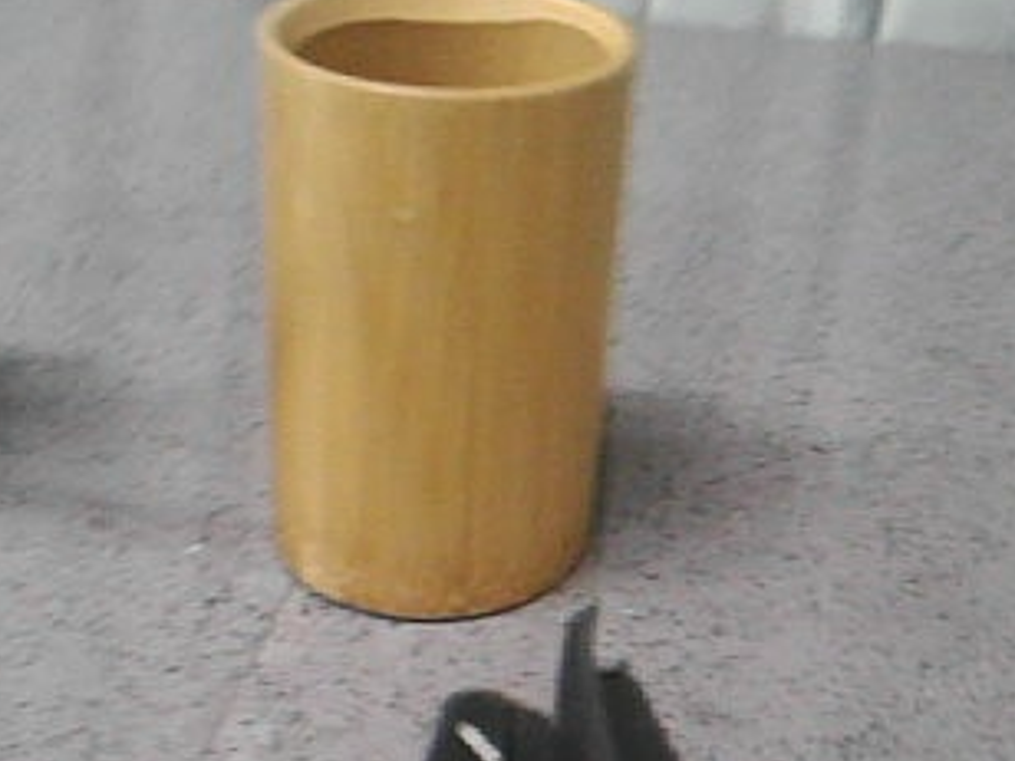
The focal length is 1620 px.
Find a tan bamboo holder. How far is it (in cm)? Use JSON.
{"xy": [443, 113], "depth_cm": 31.7}
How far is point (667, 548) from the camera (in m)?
0.41
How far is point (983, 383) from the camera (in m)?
0.48
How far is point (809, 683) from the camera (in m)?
0.36
